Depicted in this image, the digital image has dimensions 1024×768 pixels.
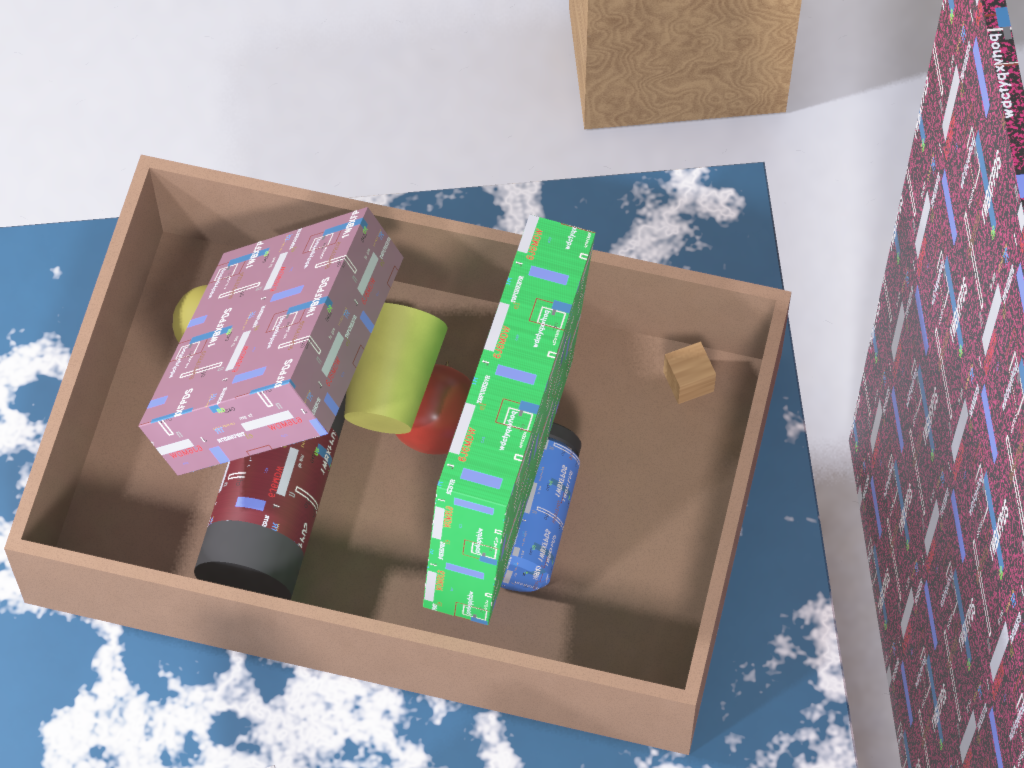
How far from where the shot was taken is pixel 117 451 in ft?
9.099

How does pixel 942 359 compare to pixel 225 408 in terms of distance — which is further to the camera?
pixel 942 359

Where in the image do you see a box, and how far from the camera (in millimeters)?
[273,343], 2569 millimeters

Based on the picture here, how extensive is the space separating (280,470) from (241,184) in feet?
0.902

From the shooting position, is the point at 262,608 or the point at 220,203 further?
the point at 220,203

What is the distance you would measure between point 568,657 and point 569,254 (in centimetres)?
36.5

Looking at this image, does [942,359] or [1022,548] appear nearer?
[1022,548]

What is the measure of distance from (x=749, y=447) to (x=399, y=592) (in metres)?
0.337

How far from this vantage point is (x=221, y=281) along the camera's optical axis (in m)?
2.707

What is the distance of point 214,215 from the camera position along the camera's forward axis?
2823 millimetres

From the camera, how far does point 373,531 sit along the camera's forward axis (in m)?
2.737

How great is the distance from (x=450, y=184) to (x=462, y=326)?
860mm

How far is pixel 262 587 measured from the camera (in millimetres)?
2662

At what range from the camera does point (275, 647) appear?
2.656 metres

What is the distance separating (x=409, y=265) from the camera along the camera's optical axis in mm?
2817

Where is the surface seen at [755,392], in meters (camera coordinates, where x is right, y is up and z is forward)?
(0.211, -0.007, 2.666)

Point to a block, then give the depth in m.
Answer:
(689, 372), 2.767 m

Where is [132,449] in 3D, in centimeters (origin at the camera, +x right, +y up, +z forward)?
(-34.3, -5.9, 277.4)

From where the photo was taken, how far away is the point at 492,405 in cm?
248.0
